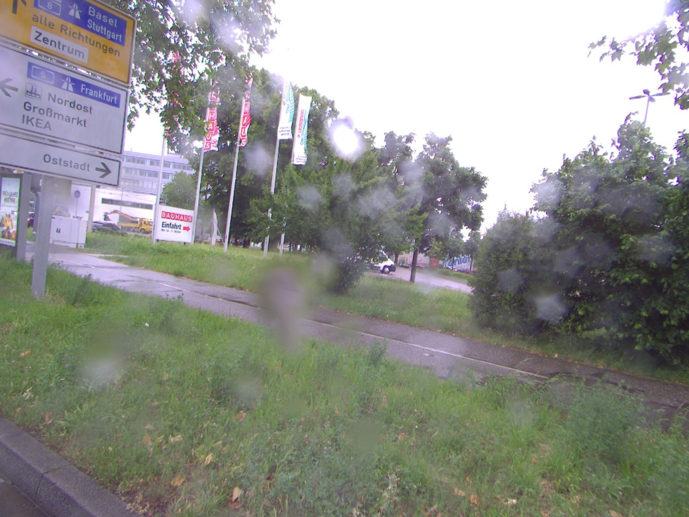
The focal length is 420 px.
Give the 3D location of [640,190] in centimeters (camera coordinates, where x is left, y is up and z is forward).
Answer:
(-552, 121, 761)

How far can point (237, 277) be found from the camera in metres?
15.0

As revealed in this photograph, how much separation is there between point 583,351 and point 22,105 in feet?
35.0

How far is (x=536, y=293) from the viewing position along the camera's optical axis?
363 inches

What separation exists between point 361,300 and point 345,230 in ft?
7.36

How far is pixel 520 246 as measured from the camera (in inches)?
363

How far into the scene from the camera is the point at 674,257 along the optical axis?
23.3ft

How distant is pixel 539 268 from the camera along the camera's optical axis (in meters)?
8.96

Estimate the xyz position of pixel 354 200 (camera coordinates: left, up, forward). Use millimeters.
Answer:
(-273, 1508, 11635)

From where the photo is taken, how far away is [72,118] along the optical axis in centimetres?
728

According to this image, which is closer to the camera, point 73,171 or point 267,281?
point 73,171

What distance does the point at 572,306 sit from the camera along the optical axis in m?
9.06

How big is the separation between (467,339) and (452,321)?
4.97 feet

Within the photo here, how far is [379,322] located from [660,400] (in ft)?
18.8

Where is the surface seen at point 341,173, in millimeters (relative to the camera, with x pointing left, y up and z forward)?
(56, 2228, 11646)

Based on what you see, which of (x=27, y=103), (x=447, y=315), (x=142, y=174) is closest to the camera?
(x=27, y=103)

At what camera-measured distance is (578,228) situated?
327 inches

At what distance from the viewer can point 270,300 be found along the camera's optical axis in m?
11.7

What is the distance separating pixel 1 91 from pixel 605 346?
37.4 ft

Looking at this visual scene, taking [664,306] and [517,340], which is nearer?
[664,306]

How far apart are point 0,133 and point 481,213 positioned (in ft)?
61.0

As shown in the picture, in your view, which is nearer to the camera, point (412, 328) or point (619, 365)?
point (619, 365)

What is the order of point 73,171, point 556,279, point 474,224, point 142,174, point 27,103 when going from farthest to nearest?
point 474,224
point 556,279
point 142,174
point 73,171
point 27,103
